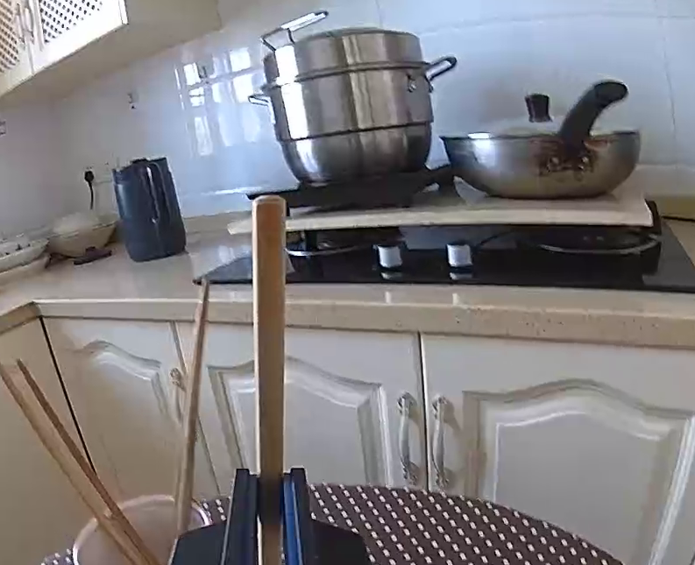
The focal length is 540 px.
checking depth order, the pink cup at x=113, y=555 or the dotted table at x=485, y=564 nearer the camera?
The pink cup, I think.
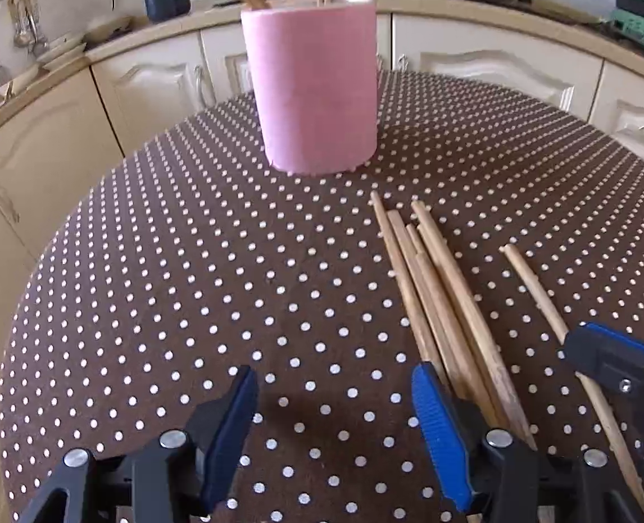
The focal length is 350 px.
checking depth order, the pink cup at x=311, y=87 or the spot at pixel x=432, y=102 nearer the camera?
The pink cup at x=311, y=87, I think.
